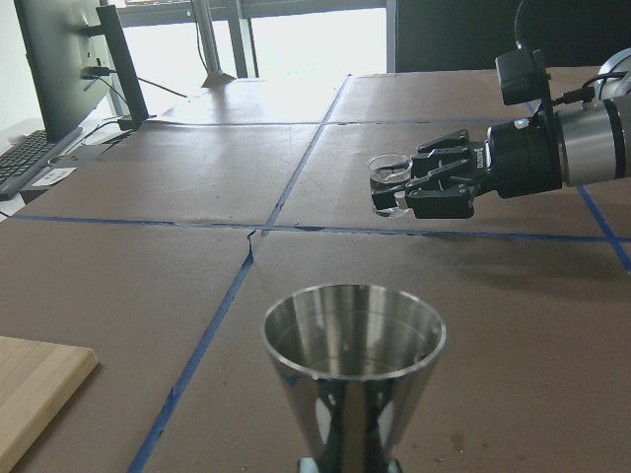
* **shallower of the surface at [597, 162] and the surface at [132, 228]:** surface at [597, 162]
* **the surface at [610, 279] camera distance (inches):** 17.7
* **the surface at [97, 256] distance to camera (inches):** 22.1
* **the surface at [14, 143] camera range (inches):** 49.7
* **3D dist the surface at [14, 143] to the surface at [132, 228] (inches):** 35.8
* **Euclidean the surface at [610, 279]–the surface at [479, 102] (inches):** 23.4
* **viewer distance to the surface at [479, 102] (inches):** 37.3
* **the surface at [523, 234] camera distance (inches):** 20.8
